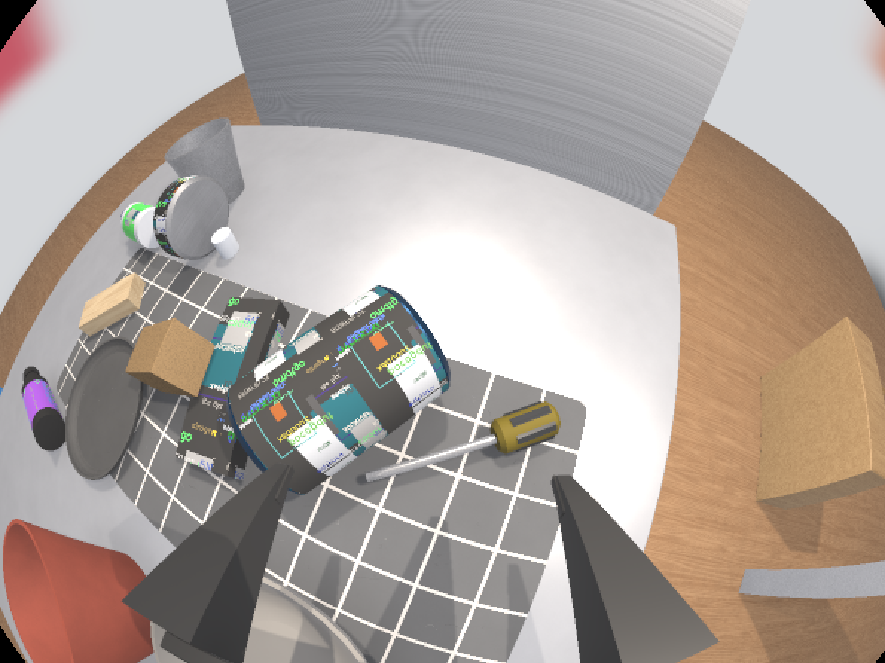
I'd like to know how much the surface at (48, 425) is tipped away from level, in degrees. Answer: 89
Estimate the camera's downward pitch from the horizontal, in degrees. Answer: 60
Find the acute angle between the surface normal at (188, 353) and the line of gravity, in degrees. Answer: 71
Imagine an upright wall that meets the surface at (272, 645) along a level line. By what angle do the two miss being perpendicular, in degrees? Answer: 0
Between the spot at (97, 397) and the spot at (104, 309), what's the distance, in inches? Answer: 3.8
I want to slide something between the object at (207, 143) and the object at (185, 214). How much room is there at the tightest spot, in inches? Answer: 0.8
